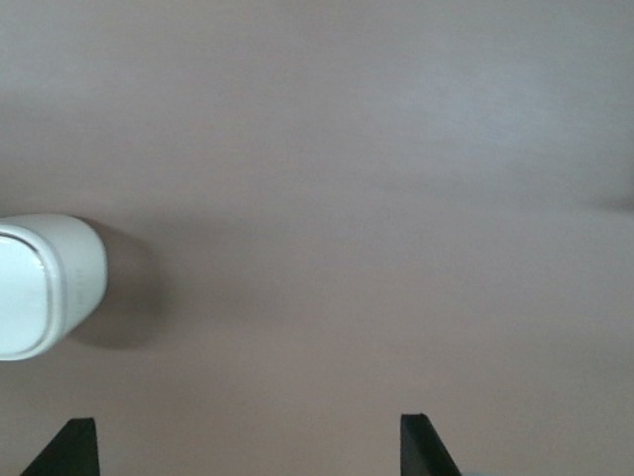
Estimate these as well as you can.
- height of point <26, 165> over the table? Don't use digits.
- Zero centimetres
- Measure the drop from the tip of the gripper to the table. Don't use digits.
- Forty-two centimetres
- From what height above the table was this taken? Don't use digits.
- Fifty-seven centimetres
